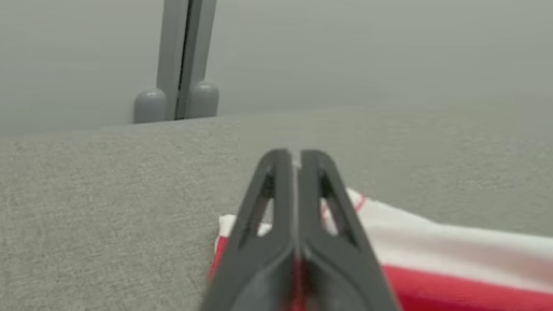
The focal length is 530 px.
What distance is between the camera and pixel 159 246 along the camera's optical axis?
249mm

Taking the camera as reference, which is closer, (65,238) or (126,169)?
(65,238)

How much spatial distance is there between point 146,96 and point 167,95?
2.6 cm

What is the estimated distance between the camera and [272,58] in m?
0.675

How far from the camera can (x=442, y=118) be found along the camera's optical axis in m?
0.447

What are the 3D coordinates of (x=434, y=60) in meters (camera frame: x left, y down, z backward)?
(-0.243, -0.145, -0.802)

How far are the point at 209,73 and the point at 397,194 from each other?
384 mm

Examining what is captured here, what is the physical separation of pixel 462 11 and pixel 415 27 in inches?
3.36

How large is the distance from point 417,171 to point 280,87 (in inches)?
15.12

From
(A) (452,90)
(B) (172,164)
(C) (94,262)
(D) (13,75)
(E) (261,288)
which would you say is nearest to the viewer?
(E) (261,288)

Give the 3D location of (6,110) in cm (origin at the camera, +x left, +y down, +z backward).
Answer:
(27.0, -4.6, -54.2)

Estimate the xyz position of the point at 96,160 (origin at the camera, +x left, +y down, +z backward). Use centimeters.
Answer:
(10.0, 0.3, -30.3)

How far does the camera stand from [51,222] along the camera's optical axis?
0.252 m

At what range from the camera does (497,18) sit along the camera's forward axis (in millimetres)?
806

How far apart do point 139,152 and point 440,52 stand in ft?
1.982

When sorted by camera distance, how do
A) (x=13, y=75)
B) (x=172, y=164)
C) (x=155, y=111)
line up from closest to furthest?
(x=172, y=164) < (x=13, y=75) < (x=155, y=111)

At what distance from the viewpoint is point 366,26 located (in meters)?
0.707

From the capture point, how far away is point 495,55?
0.859m

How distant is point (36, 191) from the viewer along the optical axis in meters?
0.271

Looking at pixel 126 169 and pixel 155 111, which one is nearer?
pixel 126 169

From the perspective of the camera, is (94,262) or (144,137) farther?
(144,137)

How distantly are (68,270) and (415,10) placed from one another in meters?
0.624

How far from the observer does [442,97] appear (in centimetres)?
87.2
